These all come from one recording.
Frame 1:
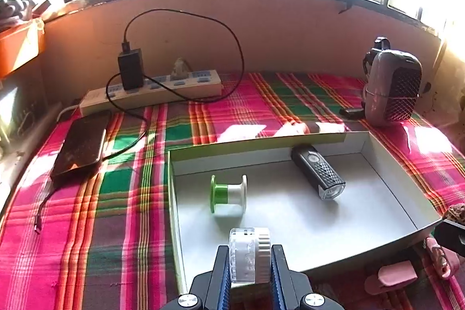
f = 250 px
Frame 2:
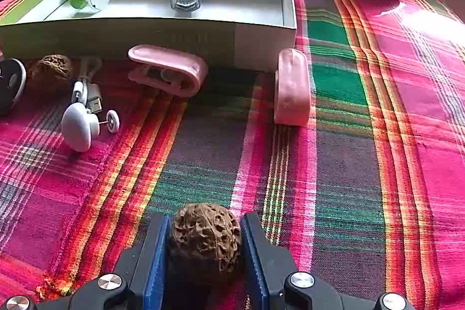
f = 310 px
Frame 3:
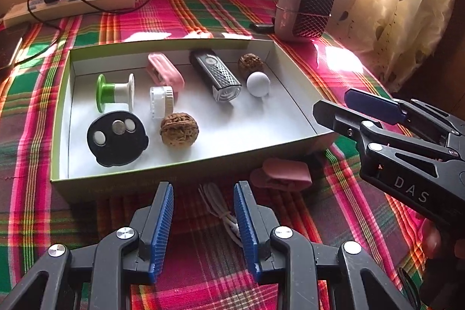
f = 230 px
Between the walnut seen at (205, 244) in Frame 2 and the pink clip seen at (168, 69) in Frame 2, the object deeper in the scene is the pink clip.
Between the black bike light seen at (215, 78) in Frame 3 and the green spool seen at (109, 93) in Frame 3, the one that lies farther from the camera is the black bike light.
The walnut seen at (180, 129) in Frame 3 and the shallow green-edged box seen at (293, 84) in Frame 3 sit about 0.155 metres from each other.
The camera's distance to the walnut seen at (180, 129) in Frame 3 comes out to 0.173 metres.
